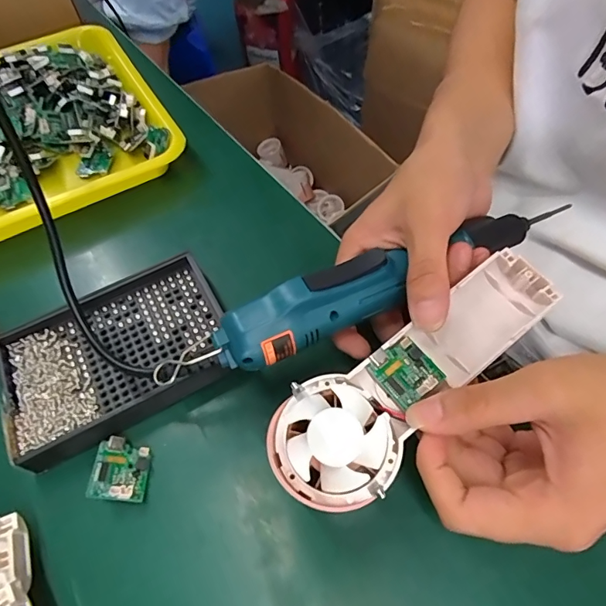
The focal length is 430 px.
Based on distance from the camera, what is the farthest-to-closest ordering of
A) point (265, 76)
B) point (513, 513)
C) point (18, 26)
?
point (265, 76) > point (18, 26) > point (513, 513)

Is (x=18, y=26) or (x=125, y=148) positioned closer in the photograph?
(x=125, y=148)

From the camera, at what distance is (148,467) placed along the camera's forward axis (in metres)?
0.25

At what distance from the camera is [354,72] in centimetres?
131.9

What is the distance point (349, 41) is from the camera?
124.9 centimetres

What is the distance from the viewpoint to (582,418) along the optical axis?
179 millimetres

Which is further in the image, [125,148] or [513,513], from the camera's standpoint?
[125,148]

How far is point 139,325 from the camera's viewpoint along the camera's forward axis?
0.29 m

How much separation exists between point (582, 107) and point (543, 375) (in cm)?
19.7

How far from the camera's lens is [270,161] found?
1.11m

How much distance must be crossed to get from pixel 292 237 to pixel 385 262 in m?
0.12

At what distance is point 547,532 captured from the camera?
0.570 feet

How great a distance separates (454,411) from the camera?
0.20 m

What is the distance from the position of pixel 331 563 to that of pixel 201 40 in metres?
1.17

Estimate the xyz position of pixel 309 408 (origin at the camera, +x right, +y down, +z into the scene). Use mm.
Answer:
(3, 52, 214)

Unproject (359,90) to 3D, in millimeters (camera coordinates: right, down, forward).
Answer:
(173, -657, 1340)

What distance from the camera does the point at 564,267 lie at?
332 mm

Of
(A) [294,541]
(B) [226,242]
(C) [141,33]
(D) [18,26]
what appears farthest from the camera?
(C) [141,33]

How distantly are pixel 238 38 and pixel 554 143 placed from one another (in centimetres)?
155.0

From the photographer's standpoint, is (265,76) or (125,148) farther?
(265,76)

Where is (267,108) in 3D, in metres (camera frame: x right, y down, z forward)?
(-0.083, -0.459, 1.025)

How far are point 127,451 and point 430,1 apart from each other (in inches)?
39.51

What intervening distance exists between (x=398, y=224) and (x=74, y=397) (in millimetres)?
218
